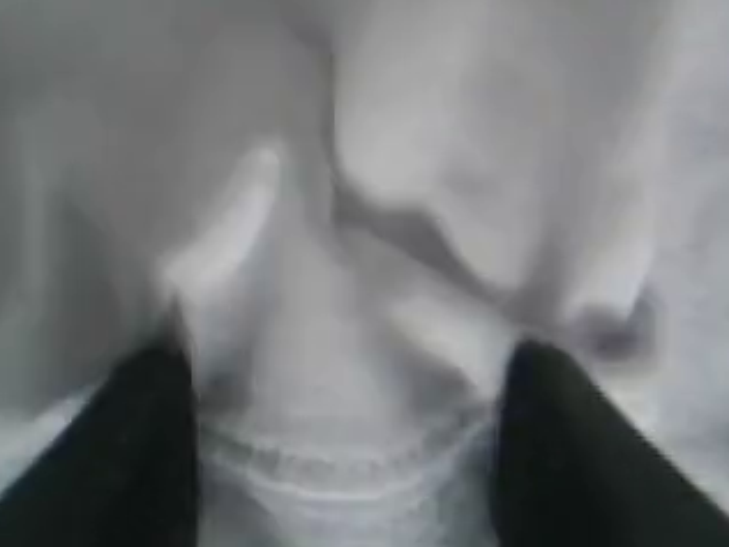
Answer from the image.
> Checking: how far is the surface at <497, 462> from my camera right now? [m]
about 0.124 m
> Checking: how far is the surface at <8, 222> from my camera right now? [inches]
about 4.6 in
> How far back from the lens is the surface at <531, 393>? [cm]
about 10.8 cm
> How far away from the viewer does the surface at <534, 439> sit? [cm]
about 10.6 cm
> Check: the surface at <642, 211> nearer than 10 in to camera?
yep
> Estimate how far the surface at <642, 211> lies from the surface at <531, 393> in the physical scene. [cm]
about 2.9 cm
